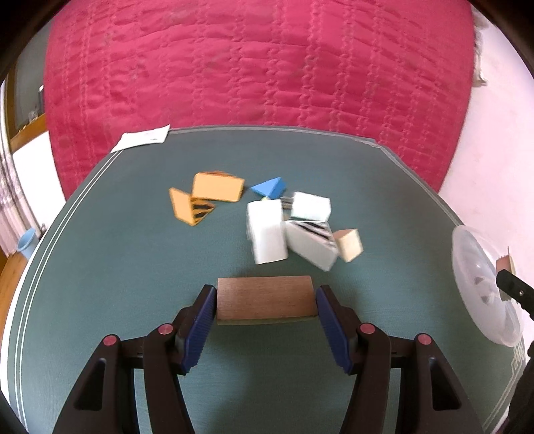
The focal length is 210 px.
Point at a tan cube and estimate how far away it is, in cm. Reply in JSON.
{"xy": [349, 244], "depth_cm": 20.5}
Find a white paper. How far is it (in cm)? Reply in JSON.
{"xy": [142, 139], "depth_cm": 40.5}
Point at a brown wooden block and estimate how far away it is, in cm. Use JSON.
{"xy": [265, 300], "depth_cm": 11.0}
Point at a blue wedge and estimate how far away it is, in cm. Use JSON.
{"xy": [269, 188], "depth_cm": 23.7}
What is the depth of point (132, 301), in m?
0.146
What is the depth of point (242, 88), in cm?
45.4
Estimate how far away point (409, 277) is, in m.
0.194
